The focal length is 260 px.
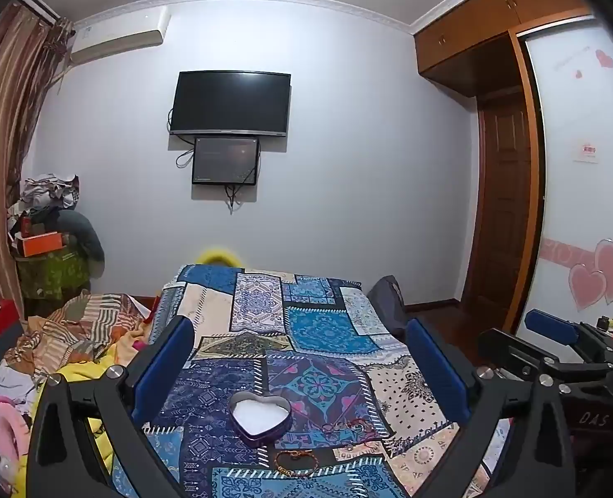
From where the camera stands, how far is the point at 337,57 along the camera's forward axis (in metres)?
1.438

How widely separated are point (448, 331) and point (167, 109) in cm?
263.2

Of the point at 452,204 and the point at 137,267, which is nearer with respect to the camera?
the point at 137,267

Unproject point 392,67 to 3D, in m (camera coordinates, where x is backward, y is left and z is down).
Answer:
(-1.538, -0.688, -1.423)

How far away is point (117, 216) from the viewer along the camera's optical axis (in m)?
1.348

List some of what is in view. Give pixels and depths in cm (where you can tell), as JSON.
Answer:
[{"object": "beaded bracelet", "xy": [295, 461]}, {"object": "patchwork bedspread", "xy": [324, 335], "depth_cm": 74.5}, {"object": "heart-shaped tin", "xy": [261, 420], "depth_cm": 32.1}]

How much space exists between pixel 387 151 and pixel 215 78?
4.188 ft

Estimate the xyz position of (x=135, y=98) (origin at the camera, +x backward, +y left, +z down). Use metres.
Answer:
(-1.199, 1.149, -1.015)

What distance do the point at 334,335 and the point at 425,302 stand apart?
1.660 metres

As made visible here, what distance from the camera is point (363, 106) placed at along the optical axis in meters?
1.566

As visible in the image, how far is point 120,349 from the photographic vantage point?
0.515 m

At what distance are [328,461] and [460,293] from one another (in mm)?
2321

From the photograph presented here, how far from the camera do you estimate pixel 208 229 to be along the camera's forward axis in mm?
1526

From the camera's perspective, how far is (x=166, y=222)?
1451 millimetres

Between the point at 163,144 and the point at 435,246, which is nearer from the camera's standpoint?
the point at 163,144

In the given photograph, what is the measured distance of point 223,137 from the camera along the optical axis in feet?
4.461

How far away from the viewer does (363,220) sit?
174.9cm
